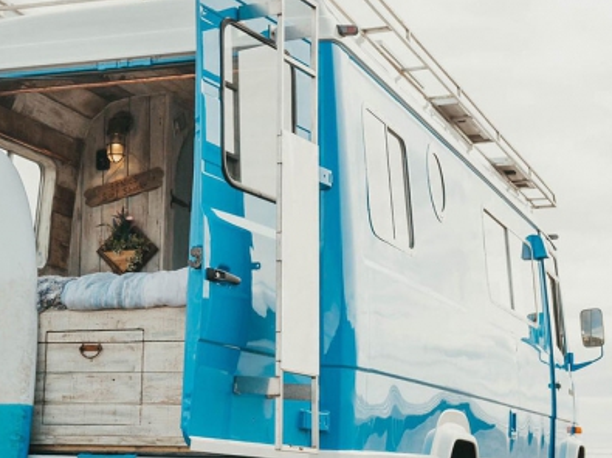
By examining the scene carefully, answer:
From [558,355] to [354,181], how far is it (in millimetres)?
5421

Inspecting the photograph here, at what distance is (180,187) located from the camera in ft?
28.8

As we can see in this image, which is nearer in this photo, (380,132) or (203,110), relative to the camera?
(203,110)

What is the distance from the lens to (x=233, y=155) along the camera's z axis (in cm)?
586

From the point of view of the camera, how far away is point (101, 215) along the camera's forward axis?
853 centimetres

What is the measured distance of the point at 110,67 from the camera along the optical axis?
653 centimetres

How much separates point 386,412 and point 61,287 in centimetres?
185

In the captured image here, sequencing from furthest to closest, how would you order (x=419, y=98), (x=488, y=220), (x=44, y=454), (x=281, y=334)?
(x=488, y=220) → (x=419, y=98) → (x=44, y=454) → (x=281, y=334)

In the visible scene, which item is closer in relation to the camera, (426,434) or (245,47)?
(245,47)

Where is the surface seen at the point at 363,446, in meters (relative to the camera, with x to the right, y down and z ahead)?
(0.27, 1.01, 6.10)

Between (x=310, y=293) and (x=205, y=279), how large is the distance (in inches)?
19.8

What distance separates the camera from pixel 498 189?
9.50m

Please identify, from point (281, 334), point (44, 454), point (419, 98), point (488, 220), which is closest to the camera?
point (281, 334)

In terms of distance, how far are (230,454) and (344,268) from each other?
41.6 inches

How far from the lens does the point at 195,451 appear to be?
5.74 m

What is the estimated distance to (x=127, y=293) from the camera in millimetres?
6476

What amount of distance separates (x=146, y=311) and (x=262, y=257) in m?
0.76

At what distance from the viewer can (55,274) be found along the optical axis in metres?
8.33

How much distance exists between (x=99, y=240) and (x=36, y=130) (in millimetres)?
905

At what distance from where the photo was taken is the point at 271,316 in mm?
6043

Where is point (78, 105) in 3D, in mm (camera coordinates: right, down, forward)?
(-1447, -786, 8331)

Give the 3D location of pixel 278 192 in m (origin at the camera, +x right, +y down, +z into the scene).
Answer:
(-0.12, -0.15, 5.48)
